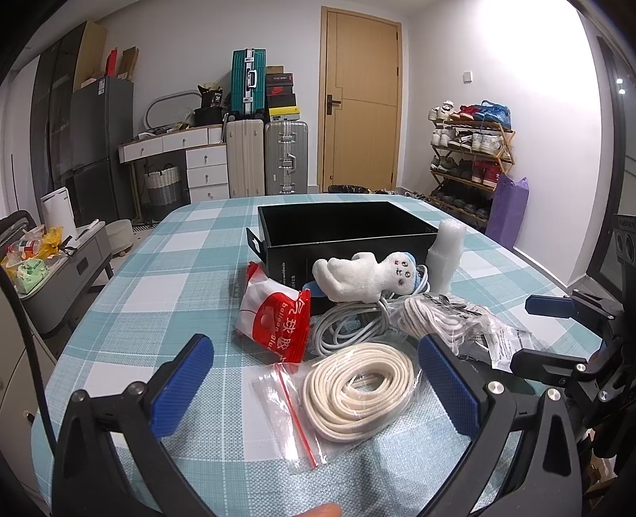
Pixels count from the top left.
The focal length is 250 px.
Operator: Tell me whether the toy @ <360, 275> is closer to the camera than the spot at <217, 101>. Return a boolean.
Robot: True
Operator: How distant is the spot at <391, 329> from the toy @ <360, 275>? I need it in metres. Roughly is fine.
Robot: Around 0.06 m.
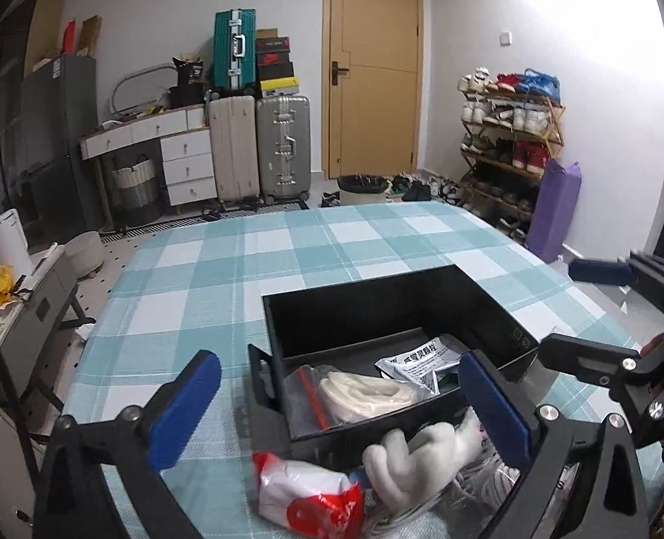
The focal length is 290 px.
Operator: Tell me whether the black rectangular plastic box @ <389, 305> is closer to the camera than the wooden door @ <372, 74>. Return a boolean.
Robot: True
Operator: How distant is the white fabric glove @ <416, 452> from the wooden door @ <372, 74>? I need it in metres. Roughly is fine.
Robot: Around 2.50 m.
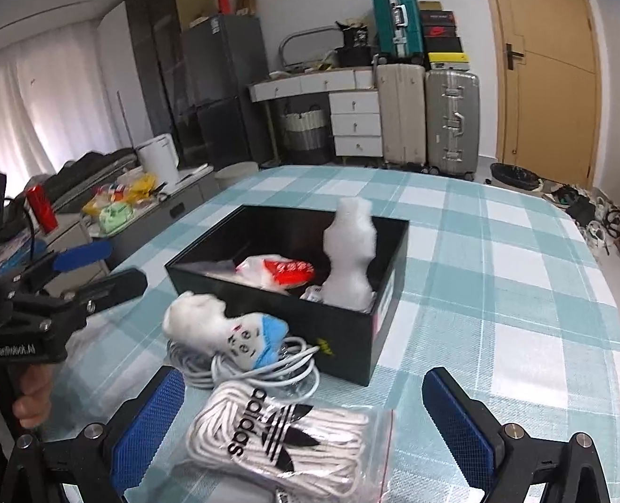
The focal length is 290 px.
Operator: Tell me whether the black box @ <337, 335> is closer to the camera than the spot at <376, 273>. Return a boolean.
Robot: True
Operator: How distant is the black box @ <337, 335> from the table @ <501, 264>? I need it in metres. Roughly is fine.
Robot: Around 0.25 m.
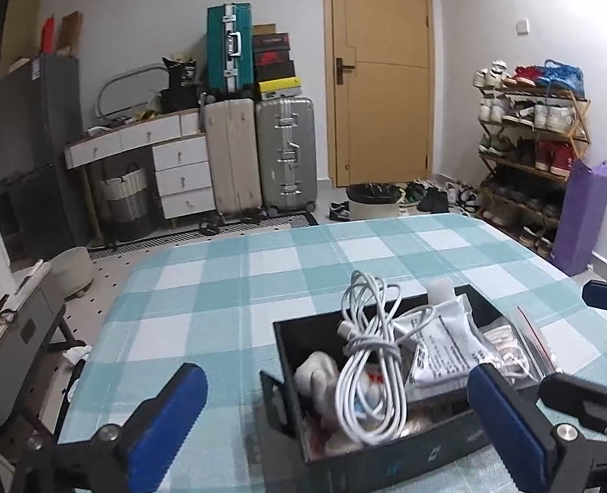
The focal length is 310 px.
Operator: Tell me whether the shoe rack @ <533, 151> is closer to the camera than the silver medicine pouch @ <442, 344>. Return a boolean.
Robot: False
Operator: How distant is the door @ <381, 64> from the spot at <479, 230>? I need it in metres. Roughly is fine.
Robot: Around 2.04 m.
